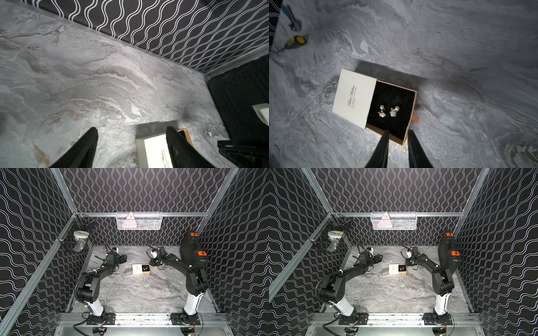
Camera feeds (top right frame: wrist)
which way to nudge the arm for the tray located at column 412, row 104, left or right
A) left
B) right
B) right

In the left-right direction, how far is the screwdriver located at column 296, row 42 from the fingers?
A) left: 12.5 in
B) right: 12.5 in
A) left: 12.5 in

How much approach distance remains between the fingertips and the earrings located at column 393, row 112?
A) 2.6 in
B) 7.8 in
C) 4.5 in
A) 2.6 in

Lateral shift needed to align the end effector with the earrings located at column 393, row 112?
left: 0.5 in

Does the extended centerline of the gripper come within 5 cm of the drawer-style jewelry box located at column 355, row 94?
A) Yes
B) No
B) No

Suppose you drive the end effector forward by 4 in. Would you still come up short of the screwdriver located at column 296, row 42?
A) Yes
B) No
A) Yes

